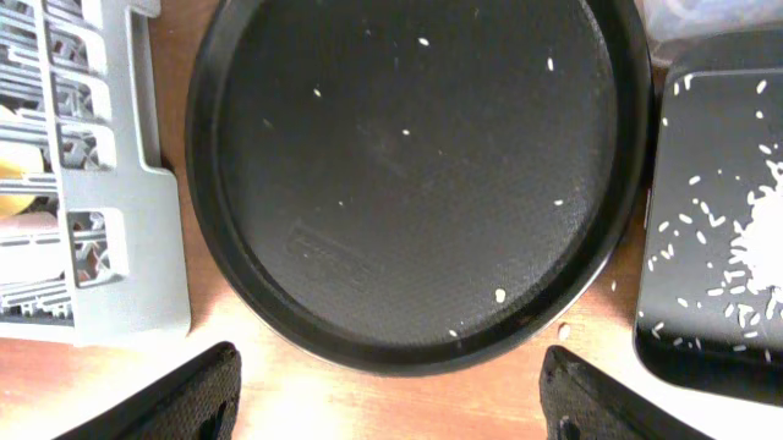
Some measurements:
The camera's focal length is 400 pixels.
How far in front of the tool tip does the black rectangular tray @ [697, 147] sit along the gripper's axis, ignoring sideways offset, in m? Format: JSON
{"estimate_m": 0.160}
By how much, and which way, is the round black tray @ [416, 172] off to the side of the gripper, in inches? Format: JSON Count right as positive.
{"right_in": 0.8}
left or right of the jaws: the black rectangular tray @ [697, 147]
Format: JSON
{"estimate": "right"}
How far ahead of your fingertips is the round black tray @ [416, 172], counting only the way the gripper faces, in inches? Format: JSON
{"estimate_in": 8.5}
